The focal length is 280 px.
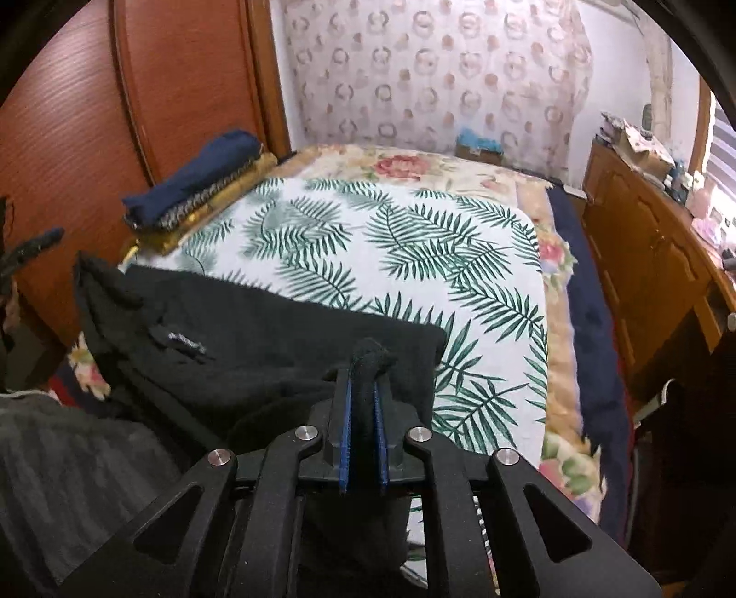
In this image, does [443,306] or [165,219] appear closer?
[443,306]

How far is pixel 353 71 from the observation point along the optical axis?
1614mm

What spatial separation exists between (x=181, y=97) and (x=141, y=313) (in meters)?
1.067

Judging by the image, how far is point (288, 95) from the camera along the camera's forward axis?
74.00 inches

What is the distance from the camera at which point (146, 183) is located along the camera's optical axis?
0.783 meters

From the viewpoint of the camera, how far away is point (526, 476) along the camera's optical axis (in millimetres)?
55

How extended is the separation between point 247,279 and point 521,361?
321 millimetres

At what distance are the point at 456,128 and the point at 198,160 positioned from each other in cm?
191.7

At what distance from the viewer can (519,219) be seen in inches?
15.15

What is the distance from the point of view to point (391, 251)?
348 millimetres

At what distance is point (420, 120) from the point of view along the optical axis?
69.28 inches

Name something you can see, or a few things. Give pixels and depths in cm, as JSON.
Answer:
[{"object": "label", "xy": [184, 342], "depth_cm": 25.2}]

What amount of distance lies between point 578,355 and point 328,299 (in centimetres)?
57.1

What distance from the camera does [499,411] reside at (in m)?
0.200

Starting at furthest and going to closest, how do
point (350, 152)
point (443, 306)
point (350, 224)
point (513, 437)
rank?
point (350, 152) > point (350, 224) > point (443, 306) > point (513, 437)

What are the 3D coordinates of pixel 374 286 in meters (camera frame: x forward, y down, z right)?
(0.308, -0.020, 0.016)

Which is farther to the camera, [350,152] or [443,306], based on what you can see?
[350,152]

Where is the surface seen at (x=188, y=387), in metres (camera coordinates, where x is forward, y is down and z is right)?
(0.202, 0.070, -0.146)
